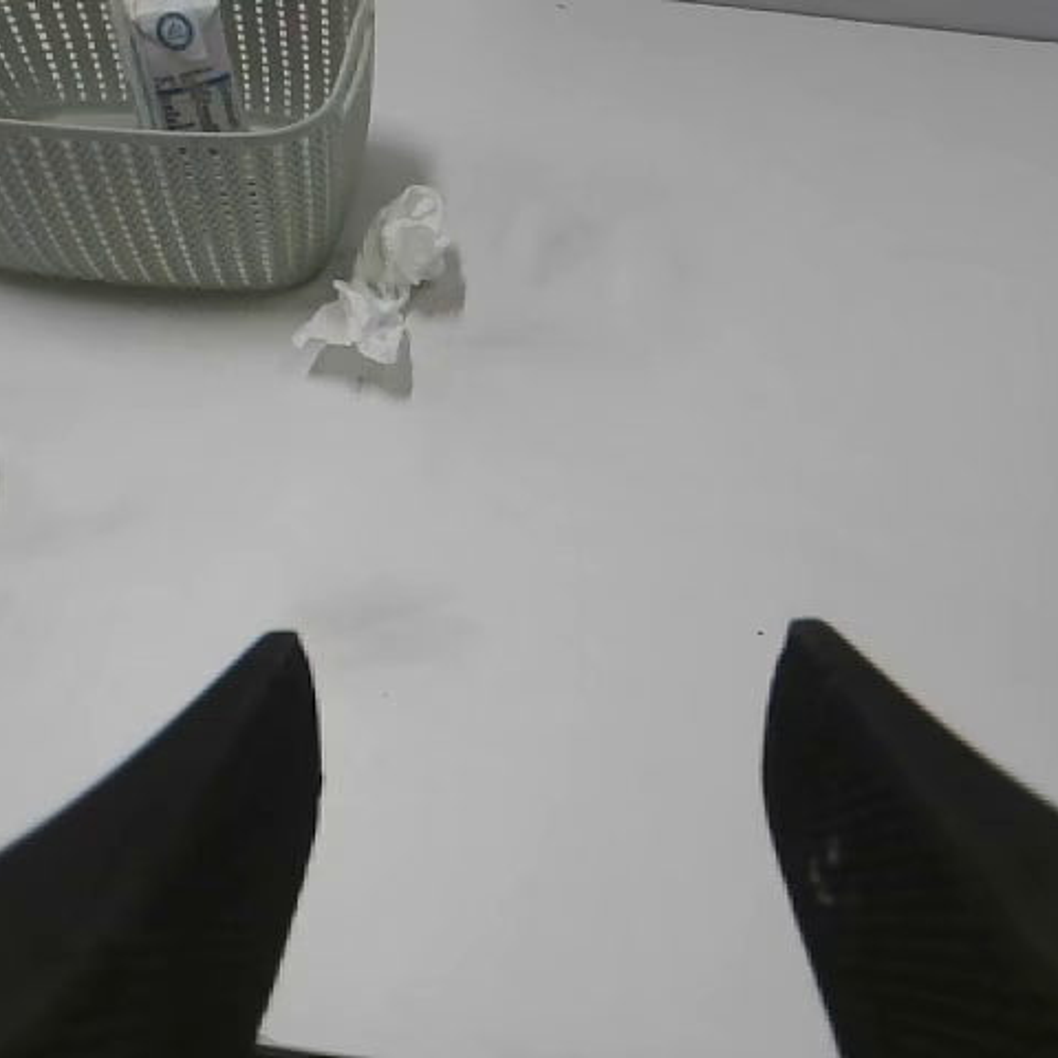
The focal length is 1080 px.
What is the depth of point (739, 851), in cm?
31.6
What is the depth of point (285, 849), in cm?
10.6
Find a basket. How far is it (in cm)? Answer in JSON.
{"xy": [117, 188], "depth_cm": 41.7}
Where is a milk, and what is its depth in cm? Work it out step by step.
Position in the image: (184, 60)
Endpoints: (133, 76), (230, 54)
Size in the image = √((230 − 133)² + (76 − 54)²) = 99 px
True size ≈ 4.3 cm
Distance from the camera = focal length × true size ÷ size in the image = 1080 × 4.3 ÷ 99 = 46.9 cm
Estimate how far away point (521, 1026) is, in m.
0.29
